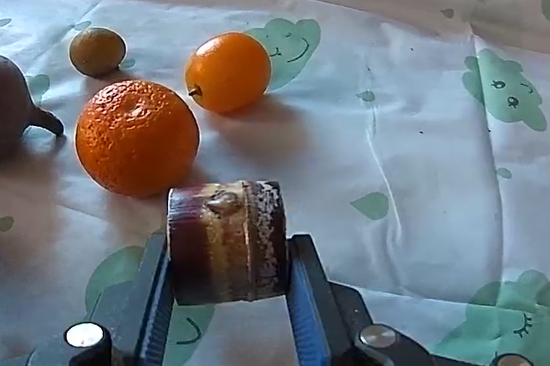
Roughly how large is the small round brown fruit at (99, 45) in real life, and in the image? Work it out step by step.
True span ≈ 2.7 cm
Edges: (82, 73), (110, 30)
Span in pixels = sqrt((110 - 82)^2 + (73 - 30)^2) = 51 px
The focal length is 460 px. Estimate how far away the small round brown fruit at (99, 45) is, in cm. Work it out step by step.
Depth = focal length * true span / span in pixels = 460 * 2.7 / 51 = 24.4 cm
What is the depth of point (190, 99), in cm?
21.8
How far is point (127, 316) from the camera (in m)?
0.082
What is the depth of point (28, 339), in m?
0.132
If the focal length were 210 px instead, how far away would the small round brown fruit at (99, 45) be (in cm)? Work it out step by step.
Depth = focal length * true span / span in pixels = 210 * 2.7 / 51 = 11.1 cm
